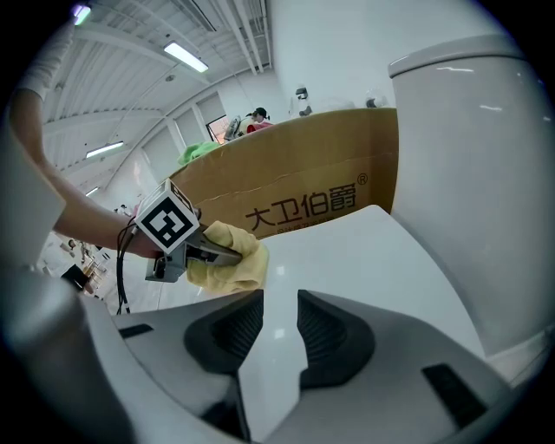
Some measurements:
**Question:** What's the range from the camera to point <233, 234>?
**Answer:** 25.0cm

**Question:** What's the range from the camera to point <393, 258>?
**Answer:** 16.0cm

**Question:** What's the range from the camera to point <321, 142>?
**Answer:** 27.4cm

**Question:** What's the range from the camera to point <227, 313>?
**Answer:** 6.6cm

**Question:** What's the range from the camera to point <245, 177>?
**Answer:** 32.8cm

